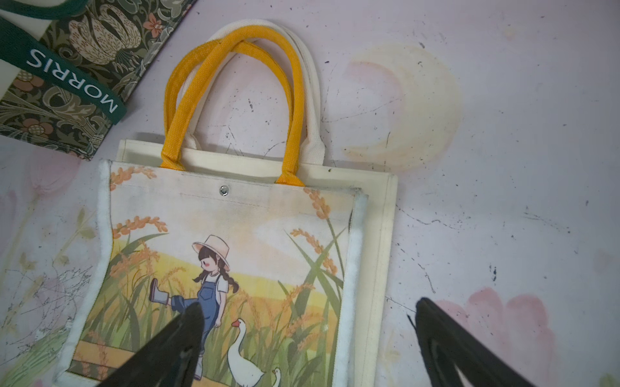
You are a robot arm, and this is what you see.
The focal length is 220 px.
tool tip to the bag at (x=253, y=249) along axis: 0.126 metres
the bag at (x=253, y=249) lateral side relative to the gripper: left
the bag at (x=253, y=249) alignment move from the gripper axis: left 0.062 metres / down 0.076 metres
